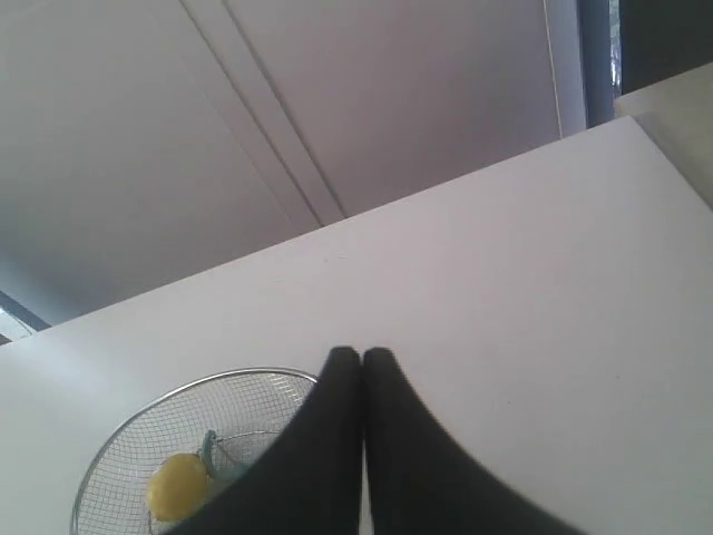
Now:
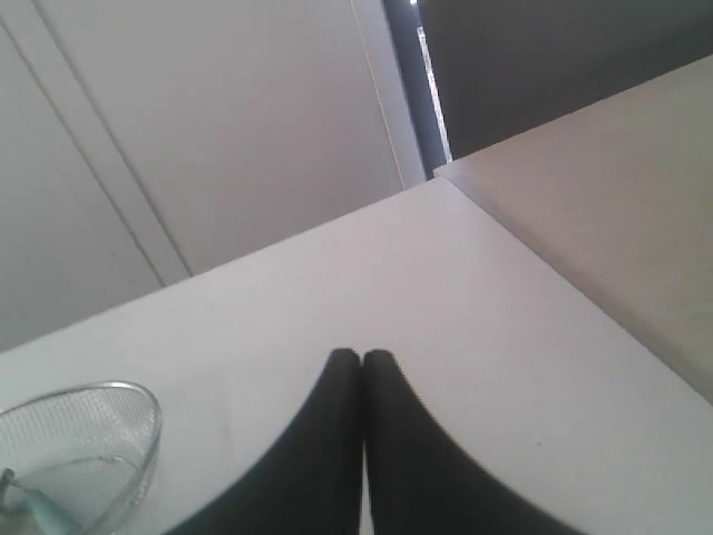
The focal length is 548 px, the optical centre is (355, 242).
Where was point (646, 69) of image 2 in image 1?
out of view
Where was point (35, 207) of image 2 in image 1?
[177, 120]
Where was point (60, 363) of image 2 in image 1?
[232, 312]
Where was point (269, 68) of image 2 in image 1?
out of view
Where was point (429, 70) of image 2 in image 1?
out of view
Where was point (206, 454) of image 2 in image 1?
hidden
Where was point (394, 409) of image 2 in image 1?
on the gripper
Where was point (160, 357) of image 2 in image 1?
[327, 324]
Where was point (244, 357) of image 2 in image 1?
[413, 343]
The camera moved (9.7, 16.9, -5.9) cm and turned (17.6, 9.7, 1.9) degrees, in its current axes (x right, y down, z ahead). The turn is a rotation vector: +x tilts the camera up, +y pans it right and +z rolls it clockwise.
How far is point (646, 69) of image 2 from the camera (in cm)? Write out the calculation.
In image 1: out of view, so can't triangulate
Depth ≈ 113.0 cm
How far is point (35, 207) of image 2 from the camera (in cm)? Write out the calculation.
In image 1: (177, 120)
Lens distortion: small
Without the rotation = (177, 120) rotated by (-17.6, -9.7, -1.9) degrees = (70, 296)
Disparity in y = 296 - 207 = 89 px
Pixels from centre = 296 - 242 = 54 px
Depth = (focal length × move down - pixels from centre × move ahead) / disparity = (548 × 16.9 - 54 × (-5.9)) / 89 = (9261.2 - (-318.6)) / 89 = 9579.8 / 89 = 107.6 cm
